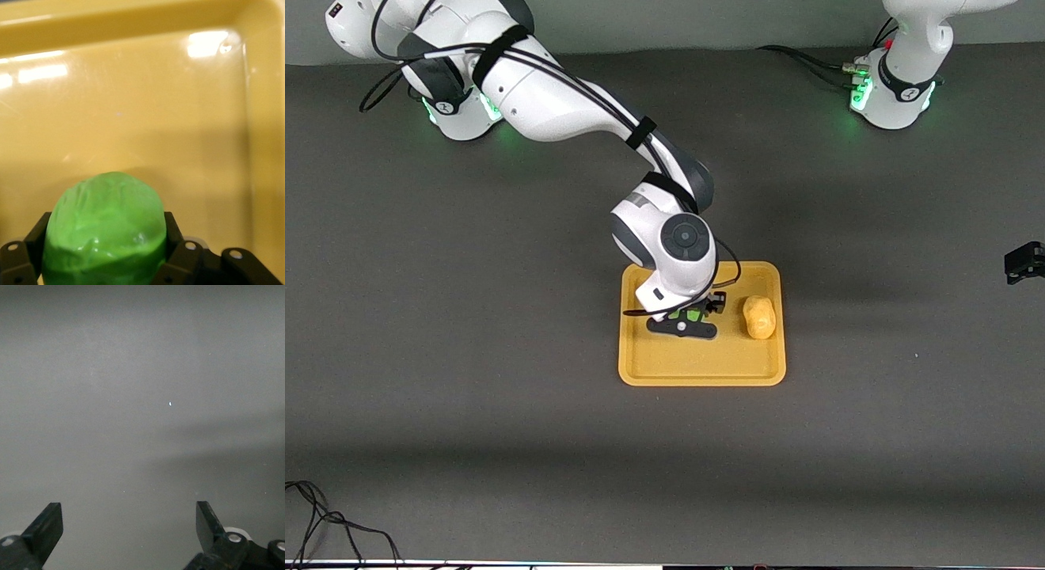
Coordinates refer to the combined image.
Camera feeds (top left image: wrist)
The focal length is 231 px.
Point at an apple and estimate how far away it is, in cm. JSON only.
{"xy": [104, 228], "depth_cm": 11.0}
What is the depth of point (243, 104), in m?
0.18
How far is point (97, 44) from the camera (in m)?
0.18
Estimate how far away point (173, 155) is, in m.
0.19
